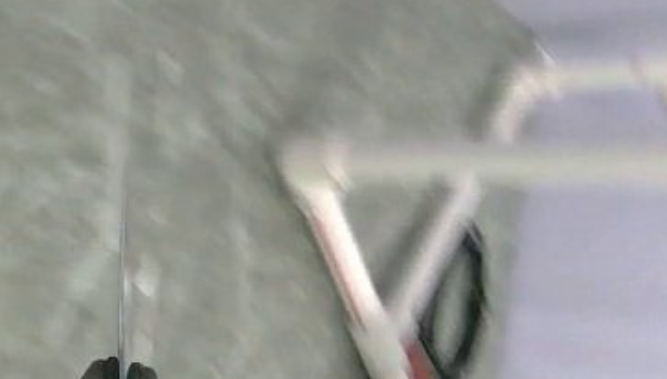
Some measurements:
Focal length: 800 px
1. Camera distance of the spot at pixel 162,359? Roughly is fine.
Approx. 0.45 meters
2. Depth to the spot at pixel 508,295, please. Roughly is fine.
Approx. 1.01 meters
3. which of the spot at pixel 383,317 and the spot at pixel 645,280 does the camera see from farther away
The spot at pixel 645,280
